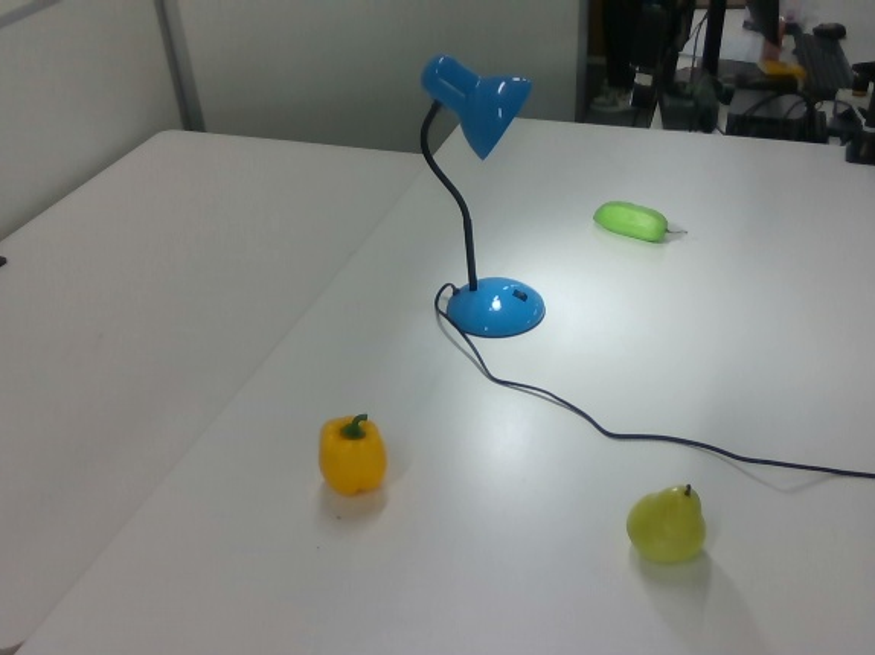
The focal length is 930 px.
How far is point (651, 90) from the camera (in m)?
0.958
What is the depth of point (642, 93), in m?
0.957
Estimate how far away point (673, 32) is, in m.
0.940
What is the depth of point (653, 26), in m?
0.908
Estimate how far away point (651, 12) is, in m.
0.905
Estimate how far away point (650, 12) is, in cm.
90.5
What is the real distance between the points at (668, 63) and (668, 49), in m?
0.092
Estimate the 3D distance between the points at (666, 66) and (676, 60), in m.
0.012
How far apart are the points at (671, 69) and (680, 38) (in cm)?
3.9
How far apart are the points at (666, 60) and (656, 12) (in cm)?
13.1
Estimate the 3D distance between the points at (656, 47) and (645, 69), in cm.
2.3
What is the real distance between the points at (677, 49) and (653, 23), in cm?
12.2
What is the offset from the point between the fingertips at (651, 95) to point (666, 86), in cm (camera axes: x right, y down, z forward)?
2.3, -1.9, 3.1
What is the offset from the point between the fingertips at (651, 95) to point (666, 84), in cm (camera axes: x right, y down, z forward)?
2.3, -2.1, 3.1
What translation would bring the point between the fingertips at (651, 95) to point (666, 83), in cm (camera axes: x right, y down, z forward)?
2.3, -2.2, 3.0
